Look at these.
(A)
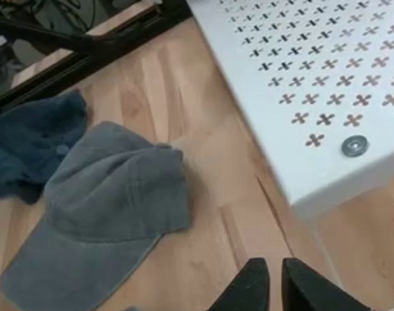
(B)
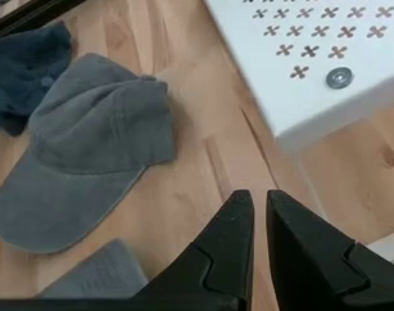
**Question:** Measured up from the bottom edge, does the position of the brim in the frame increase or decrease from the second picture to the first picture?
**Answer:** Decrease

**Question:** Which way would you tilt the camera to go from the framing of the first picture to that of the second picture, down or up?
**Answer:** Down

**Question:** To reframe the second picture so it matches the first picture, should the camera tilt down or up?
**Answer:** Up

